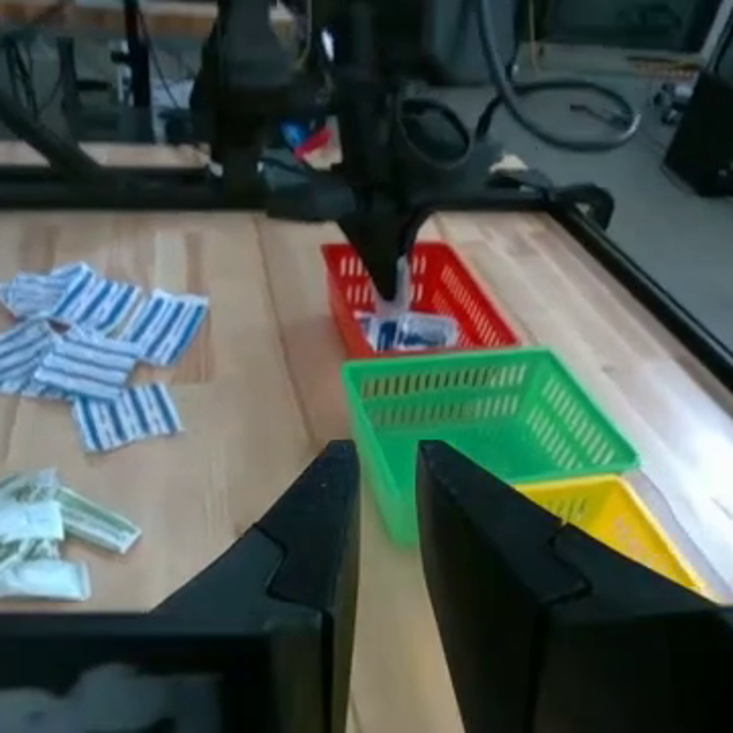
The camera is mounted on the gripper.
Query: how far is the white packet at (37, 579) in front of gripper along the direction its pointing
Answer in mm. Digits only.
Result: 173
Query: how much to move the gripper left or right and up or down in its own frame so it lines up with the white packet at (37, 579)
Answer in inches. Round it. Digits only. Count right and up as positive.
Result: -6, -6
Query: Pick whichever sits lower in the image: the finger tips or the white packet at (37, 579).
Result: the white packet at (37, 579)
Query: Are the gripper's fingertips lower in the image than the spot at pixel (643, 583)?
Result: no
